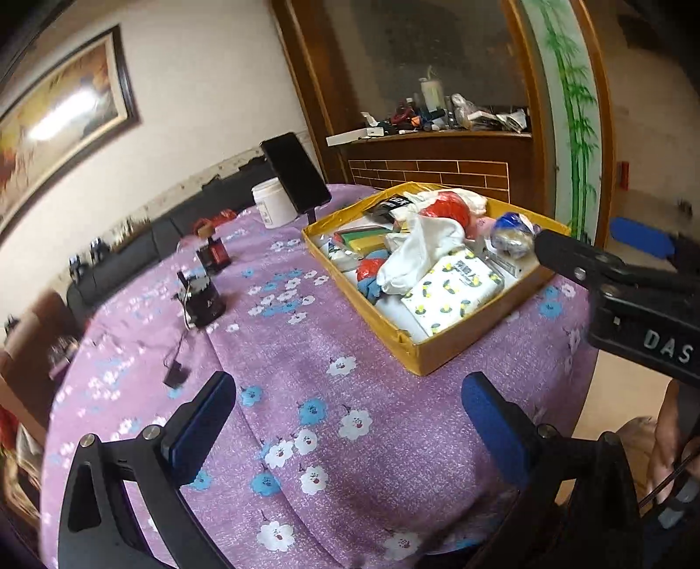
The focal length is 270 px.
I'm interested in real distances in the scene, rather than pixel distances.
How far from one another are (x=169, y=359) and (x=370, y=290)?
284 millimetres

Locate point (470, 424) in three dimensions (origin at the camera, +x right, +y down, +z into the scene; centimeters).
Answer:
(7.9, 8.5, 14.8)

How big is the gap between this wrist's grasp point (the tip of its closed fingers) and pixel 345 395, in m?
0.077

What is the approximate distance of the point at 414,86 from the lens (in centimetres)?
100.9

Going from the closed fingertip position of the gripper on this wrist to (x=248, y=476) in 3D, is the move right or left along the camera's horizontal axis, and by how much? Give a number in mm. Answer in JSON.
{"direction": "left", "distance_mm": 73}

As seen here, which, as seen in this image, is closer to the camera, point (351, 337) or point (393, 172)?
point (351, 337)

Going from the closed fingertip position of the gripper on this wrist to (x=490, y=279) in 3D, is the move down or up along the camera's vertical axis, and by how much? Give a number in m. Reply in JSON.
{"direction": "up", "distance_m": 0.046}

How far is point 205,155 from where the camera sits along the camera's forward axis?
147.2 cm

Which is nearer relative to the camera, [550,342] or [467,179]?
[550,342]

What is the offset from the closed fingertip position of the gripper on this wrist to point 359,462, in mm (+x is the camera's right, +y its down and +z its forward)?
(7, 73, 17)

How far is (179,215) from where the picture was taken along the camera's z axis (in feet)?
4.450

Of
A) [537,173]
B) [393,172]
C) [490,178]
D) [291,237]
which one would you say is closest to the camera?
[291,237]

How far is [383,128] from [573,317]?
1.266 meters

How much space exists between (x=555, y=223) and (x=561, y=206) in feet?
2.745

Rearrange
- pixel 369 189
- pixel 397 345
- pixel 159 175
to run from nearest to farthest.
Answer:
1. pixel 397 345
2. pixel 369 189
3. pixel 159 175

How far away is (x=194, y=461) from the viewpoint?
64mm

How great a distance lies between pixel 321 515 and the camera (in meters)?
0.121

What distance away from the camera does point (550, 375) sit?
0.514ft

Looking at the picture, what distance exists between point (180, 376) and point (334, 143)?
150.8 centimetres

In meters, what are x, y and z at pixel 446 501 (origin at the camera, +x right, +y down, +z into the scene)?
(0.056, 0.118, 0.112)

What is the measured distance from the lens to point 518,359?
0.176 metres

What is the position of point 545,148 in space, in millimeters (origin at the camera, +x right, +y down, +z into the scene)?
(636, -473, 601)

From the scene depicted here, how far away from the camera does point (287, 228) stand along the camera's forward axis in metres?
0.557

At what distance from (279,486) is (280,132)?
2.118 meters

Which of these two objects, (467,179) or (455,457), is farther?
(467,179)

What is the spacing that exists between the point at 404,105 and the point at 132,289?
133.6 centimetres

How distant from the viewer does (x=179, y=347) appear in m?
0.315
